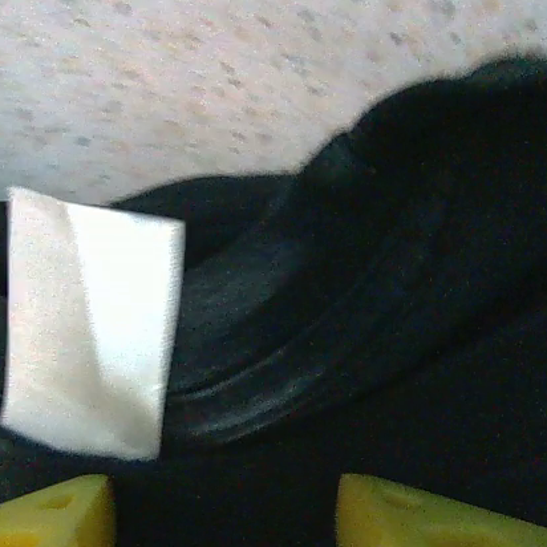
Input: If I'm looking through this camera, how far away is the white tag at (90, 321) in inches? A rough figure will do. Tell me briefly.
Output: Approximately 4 inches.
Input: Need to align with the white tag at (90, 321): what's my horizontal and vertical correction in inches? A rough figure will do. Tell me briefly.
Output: Correction is 1 inch left and 1 inch up.
